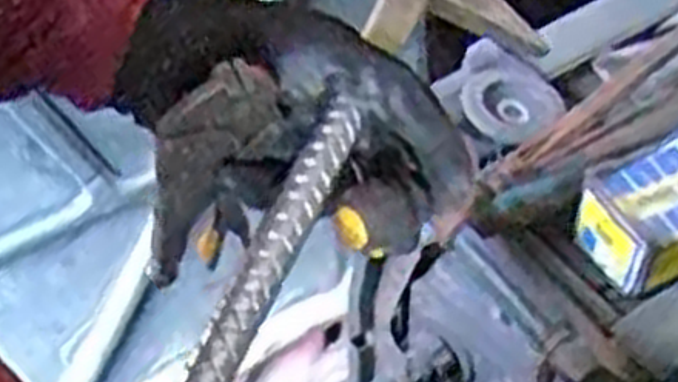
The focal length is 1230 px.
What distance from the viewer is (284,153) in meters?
0.61

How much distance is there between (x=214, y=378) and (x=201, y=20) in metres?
0.16

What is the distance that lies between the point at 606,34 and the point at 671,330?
1.102 ft

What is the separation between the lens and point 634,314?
916 millimetres

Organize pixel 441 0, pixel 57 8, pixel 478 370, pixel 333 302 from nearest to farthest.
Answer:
1. pixel 57 8
2. pixel 441 0
3. pixel 478 370
4. pixel 333 302

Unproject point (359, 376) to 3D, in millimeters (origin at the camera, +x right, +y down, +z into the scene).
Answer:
(24, 212, 1395)

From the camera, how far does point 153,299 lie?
4.648 feet

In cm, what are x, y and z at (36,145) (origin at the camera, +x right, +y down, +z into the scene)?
(-30.7, -4.6, 125.7)

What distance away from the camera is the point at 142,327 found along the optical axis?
1.43m

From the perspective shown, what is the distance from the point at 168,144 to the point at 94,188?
2.592ft

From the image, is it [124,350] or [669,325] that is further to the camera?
[124,350]

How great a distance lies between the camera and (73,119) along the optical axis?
124.8cm

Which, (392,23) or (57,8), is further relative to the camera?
(392,23)

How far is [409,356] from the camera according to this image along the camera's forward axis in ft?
4.27

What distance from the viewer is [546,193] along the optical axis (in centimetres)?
93.9

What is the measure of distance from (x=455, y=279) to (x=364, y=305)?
158 mm

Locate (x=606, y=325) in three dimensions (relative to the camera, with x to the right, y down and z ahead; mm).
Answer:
(203, 102, 922)

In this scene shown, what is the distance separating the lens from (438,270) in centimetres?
117.9

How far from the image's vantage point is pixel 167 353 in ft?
4.75

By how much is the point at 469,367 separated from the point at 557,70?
1.019 feet

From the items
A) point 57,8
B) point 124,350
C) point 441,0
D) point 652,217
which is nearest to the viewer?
point 57,8

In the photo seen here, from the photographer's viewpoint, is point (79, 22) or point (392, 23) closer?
point (79, 22)

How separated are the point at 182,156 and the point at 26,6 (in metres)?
0.09
